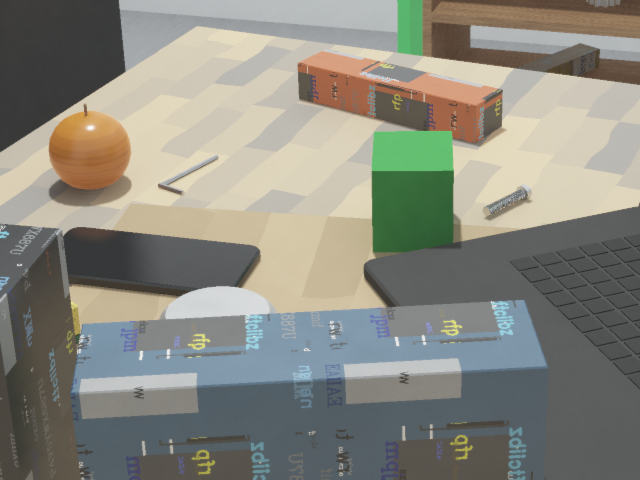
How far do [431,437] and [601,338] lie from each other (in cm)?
31.7

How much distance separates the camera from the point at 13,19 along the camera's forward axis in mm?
1526

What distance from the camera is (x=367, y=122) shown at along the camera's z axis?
140.1 cm

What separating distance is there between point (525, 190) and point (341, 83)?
252 mm

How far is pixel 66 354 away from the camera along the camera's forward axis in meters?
0.859

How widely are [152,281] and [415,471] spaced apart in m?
0.422

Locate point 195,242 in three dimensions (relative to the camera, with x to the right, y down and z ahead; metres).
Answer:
(-0.095, 0.002, 1.179)

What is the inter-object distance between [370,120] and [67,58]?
390 millimetres

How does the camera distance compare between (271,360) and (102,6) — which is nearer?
(271,360)

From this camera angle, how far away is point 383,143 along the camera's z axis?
46.69 inches

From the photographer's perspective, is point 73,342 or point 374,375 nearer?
point 374,375

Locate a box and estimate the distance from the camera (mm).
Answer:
(401,95), 1380 mm

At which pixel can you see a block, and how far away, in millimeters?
(412, 190), 1147 millimeters

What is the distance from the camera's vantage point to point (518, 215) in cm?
122.3

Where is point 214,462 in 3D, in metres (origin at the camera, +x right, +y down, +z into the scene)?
(-0.051, 0.107, 0.739)

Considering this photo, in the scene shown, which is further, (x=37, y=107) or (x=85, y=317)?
(x=37, y=107)

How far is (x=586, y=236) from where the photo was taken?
115.9cm

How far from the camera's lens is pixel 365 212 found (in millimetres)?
1237

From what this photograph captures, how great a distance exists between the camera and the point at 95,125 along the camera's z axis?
1.261m
